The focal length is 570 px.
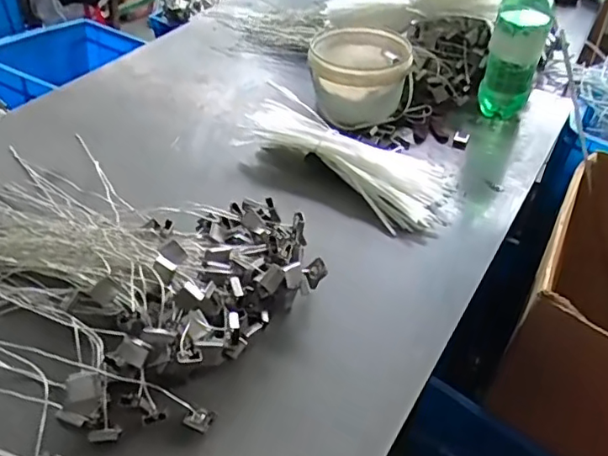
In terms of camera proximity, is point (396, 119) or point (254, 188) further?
point (396, 119)

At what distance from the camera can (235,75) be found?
1.499 metres

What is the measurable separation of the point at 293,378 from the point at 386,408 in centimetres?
12.7

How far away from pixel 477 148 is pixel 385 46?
0.323 m

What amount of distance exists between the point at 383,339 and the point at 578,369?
31.6cm

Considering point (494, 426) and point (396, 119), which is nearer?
point (494, 426)

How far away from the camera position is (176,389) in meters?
0.697

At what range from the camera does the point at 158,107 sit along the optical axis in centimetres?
135.8

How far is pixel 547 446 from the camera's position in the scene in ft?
3.227

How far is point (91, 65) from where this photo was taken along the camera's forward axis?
214.5 cm

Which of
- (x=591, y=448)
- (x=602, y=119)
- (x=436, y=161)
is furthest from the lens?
(x=602, y=119)

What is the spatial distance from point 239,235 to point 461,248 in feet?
1.187

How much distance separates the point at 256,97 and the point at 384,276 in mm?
670

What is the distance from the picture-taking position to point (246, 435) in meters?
0.669

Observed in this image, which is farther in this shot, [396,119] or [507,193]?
[396,119]

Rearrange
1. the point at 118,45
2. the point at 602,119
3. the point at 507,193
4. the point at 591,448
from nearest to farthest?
the point at 591,448 < the point at 507,193 < the point at 602,119 < the point at 118,45

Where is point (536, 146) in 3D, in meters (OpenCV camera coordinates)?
(0.502, -0.176, 1.218)

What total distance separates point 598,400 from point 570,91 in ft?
2.728

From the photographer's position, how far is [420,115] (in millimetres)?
1244

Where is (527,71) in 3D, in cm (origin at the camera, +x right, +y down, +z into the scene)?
(49.9, -34.8, 125.6)

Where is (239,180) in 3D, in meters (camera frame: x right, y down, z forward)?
(-0.125, -0.092, 1.112)

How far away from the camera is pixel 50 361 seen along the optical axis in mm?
708

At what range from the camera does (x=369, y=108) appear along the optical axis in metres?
1.201
